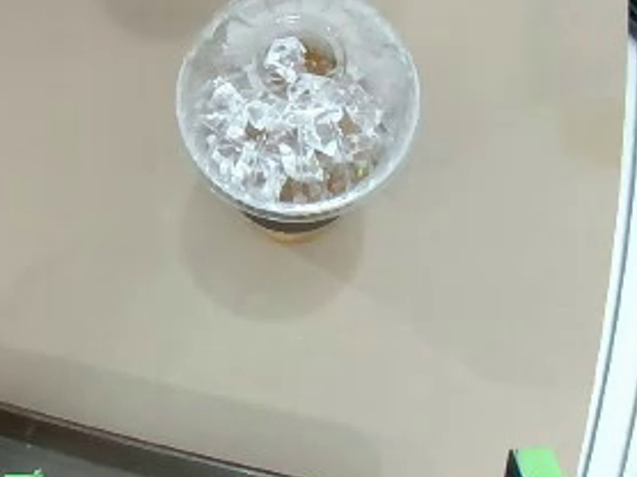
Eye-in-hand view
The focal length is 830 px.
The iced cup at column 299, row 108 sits 33.1 centimeters from the camera.
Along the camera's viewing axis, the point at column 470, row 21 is 48.6 centimeters out.
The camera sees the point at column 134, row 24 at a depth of 47.2 centimeters.
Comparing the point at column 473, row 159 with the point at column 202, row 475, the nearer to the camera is the point at column 202, row 475.
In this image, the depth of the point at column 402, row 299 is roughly 44.6 centimeters.
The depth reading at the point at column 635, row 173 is 51.3 centimeters.
